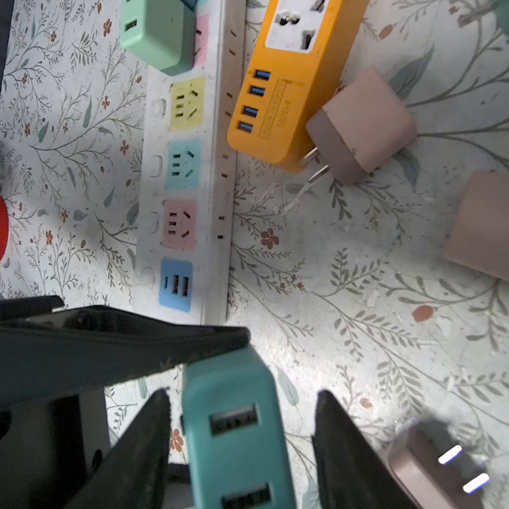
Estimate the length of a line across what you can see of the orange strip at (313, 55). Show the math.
True size ≈ 5.6 cm
Opposite edges: (259, 35), (344, 66)
Size in pixels = sqrt((344 - 259)^2 + (66 - 35)^2) = 90 px
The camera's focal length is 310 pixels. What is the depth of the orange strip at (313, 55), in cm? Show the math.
Depth = focal length * true size / size in pixels = 310 * 5.6 / 90 = 19.3 cm
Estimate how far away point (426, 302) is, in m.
0.170
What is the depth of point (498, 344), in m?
0.153
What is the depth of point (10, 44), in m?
0.499
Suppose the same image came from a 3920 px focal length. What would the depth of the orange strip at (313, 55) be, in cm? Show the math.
Depth = focal length * true size / size in pixels = 3920 * 5.6 / 90 = 243.9 cm
